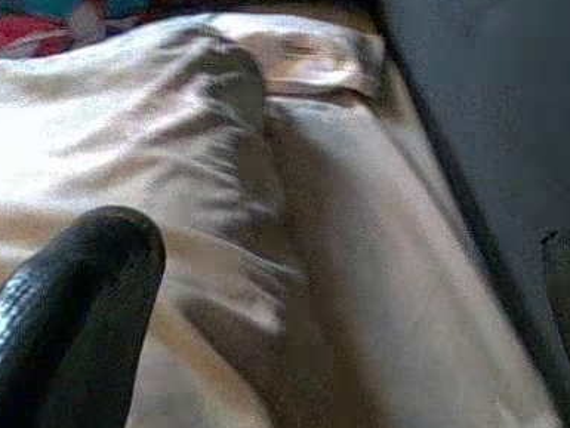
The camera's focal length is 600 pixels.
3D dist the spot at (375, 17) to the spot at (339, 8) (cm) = 5.6
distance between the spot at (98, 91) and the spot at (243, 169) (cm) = 15.1
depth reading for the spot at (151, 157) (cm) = 37.7
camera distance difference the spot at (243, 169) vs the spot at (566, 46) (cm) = 9.8
